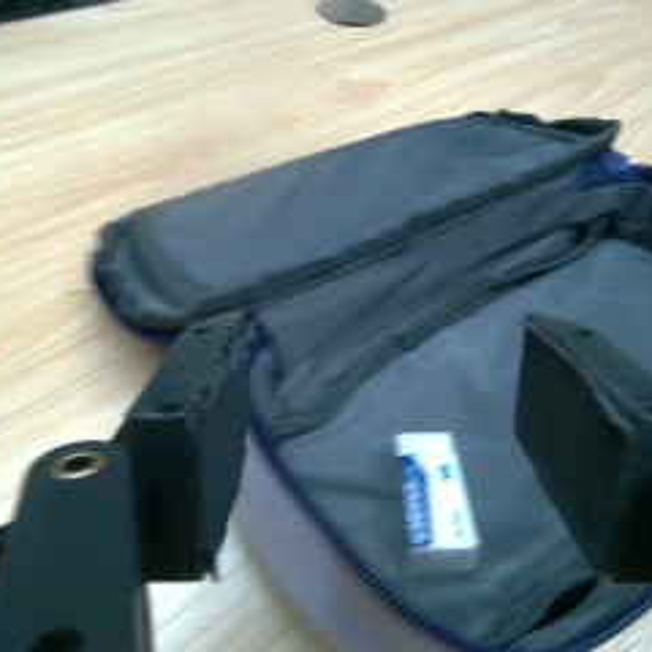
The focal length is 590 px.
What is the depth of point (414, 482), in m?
0.171
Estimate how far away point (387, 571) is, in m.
0.167
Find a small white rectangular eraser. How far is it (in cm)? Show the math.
Location: (436, 495)
Edges: (428, 432), (446, 569)
Span in the image = √((446 − 428)² + (569 − 432)²) = 138 px
Actual span ≈ 4.0 cm
Distance = focal length × actual span ÷ span in the image = 590 × 4.0 ÷ 138 = 17.1 cm
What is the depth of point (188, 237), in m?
0.218
